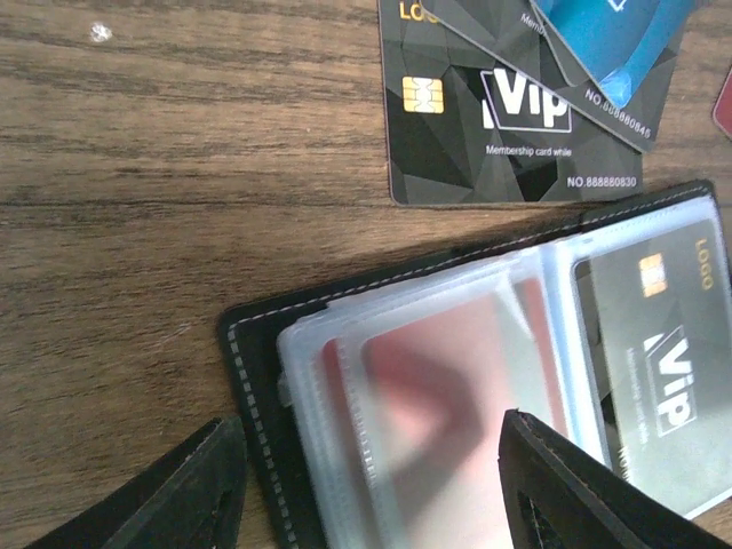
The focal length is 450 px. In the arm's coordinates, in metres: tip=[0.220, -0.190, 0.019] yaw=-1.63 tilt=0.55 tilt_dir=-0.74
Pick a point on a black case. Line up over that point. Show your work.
Black case: pixel (249, 326)
Spot straight below the gripper: (361, 429)
Offset right in the image ≈ -0.025 m
Offset up in the image ≈ 0.026 m
Image right, in the arm's axes = (cos(yaw), sin(yaw)) = (cos(-1.63), sin(-1.63)) = (-0.059, -0.998)
Image up, in the arm's axes = (-sin(yaw), cos(yaw)) = (0.998, -0.059)
Move = offset right × image right + offset up × image up = -0.025 × (-0.059, -0.998) + 0.026 × (0.998, -0.059) = (0.027, 0.023) m
Goal = tip + move = (0.220, -0.190) + (0.027, 0.023) = (0.247, -0.167) m
Length of the move = √(0.027² + 0.023²) = 0.035 m
Lined up already (within 0.02 m)? 0.035 ≥ 0.02, so no
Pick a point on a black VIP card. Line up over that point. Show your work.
Black VIP card: pixel (657, 296)
Spot straight below the gripper: (361, 429)
Offset right in the image ≈ 0.088 m
Offset up in the image ≈ 0.028 m
Image right, in the arm's axes = (cos(yaw), sin(yaw)) = (cos(-1.63), sin(-1.63)) = (-0.059, -0.998)
Image up, in the arm's axes = (-sin(yaw), cos(yaw)) = (0.998, -0.059)
Move = offset right × image right + offset up × image up = 0.088 × (-0.059, -0.998) + 0.028 × (0.998, -0.059) = (0.023, -0.089) m
Goal = tip + move = (0.220, -0.190) + (0.023, -0.089) = (0.243, -0.279) m
Length of the move = √(0.023² + (-0.089)²) = 0.092 m
Lined up already (within 0.02 m)? 0.092 ≥ 0.02, so no
